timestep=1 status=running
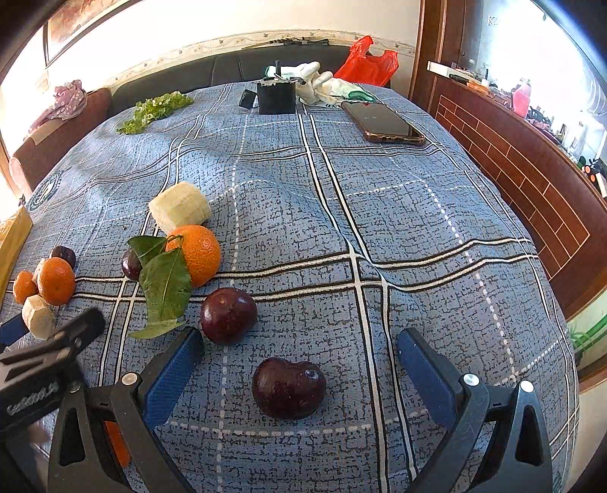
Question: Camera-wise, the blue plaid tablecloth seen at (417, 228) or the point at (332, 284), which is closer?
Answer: the point at (332, 284)

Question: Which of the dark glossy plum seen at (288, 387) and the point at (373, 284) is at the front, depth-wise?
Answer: the dark glossy plum seen at (288, 387)

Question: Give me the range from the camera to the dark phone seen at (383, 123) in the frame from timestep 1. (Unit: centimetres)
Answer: 24.4 centimetres

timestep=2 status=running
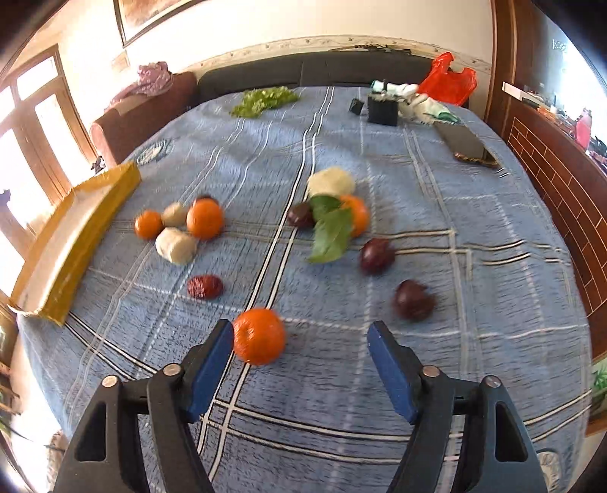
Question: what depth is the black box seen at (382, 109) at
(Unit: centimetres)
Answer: 31.4 centimetres

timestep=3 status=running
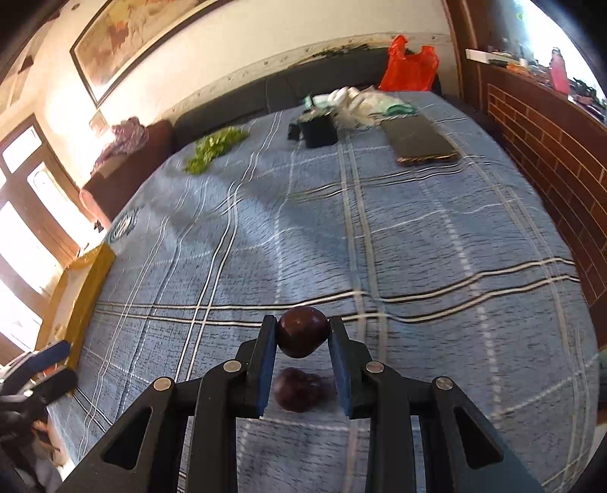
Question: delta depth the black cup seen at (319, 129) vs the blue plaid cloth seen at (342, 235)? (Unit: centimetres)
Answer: 10.9 centimetres

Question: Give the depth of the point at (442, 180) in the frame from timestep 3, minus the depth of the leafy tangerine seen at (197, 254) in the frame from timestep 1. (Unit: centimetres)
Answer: 8.4 centimetres

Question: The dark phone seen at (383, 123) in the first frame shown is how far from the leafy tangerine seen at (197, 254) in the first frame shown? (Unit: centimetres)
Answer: 26.8 centimetres

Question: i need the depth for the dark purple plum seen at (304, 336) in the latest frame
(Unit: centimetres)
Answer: 10.9 centimetres

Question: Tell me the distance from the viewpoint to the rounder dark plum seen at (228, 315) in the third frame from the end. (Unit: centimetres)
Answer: 9.8 centimetres

